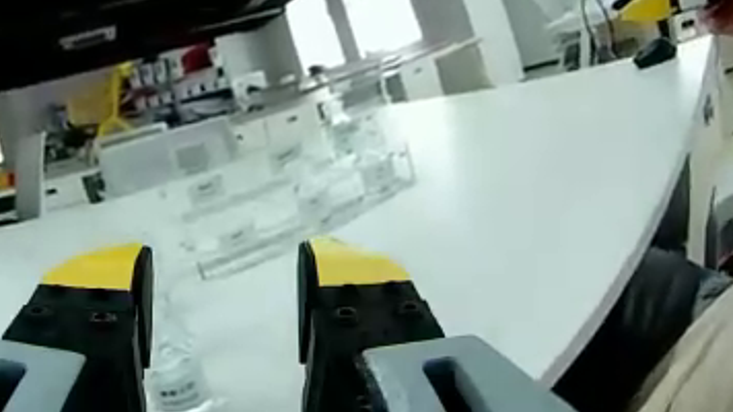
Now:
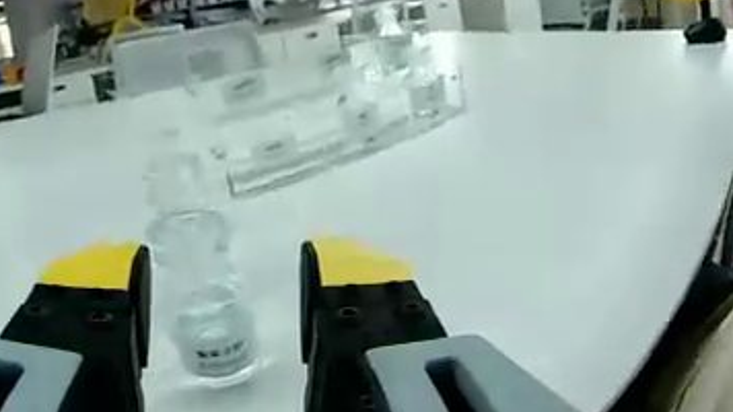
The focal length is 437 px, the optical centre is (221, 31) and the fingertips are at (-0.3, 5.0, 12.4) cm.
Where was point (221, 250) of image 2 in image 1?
[183, 324]
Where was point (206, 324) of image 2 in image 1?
[167, 372]
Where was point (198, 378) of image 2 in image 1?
out of view
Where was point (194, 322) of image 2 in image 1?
[158, 371]
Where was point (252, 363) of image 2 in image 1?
[206, 401]
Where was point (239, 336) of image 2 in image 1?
[191, 379]
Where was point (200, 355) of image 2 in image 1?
[163, 395]
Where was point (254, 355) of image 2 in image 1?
[207, 395]
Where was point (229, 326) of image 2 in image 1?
[183, 373]
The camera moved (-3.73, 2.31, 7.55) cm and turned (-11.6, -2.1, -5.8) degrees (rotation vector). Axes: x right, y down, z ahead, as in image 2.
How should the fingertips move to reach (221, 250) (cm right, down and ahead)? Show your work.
Match in image 1: (183, 324)
Lens distortion: too large to triangulate
Estimated depth ≈ 17.8 cm
Right of the camera ≈ 0.0 cm
Down from the camera ≈ 9.8 cm
Offset = (right, down, depth) - fingertips = (0.0, 9.8, 17.8) - (-0.3, 5.0, 12.4) = (0.3, 4.8, 5.4) cm
Would closing now pinch that exact spot? no
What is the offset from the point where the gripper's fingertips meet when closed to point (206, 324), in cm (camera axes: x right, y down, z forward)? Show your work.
Match in image 1: (167, 372)
Lens distortion: too large to triangulate
Estimated depth ≈ 16.6 cm
Right of the camera ≈ -0.7 cm
Down from the camera ≈ 13.3 cm
Offset = (right, down, depth) - fingertips = (-0.7, 13.3, 16.6) - (-0.3, 5.0, 12.4) = (-0.4, 8.3, 4.2) cm
Would closing now pinch that exact spot? no
